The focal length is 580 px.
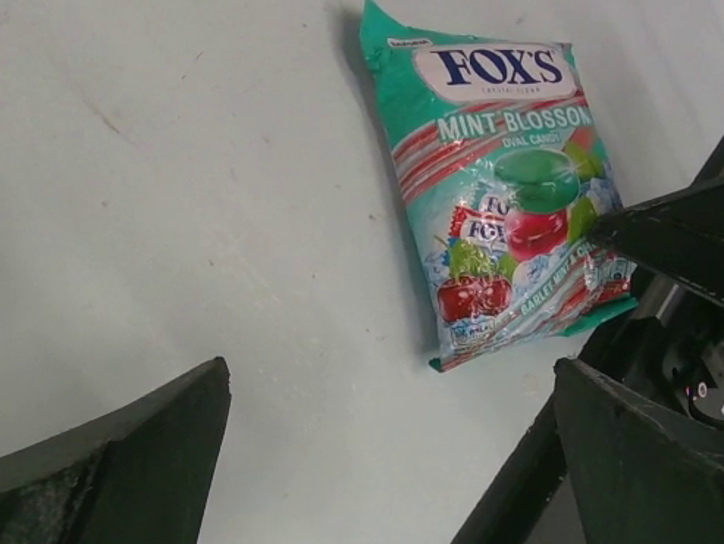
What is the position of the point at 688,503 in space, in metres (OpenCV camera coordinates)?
(0.047, 0.033, 0.077)

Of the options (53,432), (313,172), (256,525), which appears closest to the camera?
(53,432)

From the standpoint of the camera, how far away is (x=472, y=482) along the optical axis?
264 mm

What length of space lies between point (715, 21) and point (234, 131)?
424mm

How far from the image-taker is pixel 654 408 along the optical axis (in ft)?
0.345

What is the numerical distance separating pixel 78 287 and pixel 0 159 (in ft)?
0.150

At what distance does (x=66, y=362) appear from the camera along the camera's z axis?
0.188 m

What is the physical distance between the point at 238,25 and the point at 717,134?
0.373 metres

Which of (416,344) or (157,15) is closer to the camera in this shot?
(157,15)

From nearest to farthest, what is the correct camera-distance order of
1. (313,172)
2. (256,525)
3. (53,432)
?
(53,432) < (256,525) < (313,172)

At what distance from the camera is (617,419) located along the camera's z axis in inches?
4.04

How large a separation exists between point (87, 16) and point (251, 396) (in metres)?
0.146

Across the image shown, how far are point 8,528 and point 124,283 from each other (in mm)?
142

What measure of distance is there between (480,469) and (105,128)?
214mm

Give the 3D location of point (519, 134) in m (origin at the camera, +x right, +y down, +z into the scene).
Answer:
(0.074, -0.064, 0.268)

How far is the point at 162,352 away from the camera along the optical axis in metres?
0.204

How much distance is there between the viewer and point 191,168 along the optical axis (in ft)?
0.720

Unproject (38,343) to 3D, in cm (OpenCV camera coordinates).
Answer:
(-10.2, 2.3, 18.5)

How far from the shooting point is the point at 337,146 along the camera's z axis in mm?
253

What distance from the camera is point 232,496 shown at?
0.207 meters

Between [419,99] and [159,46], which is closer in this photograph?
[159,46]

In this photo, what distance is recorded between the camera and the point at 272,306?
227mm

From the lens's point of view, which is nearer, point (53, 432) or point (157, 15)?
point (53, 432)
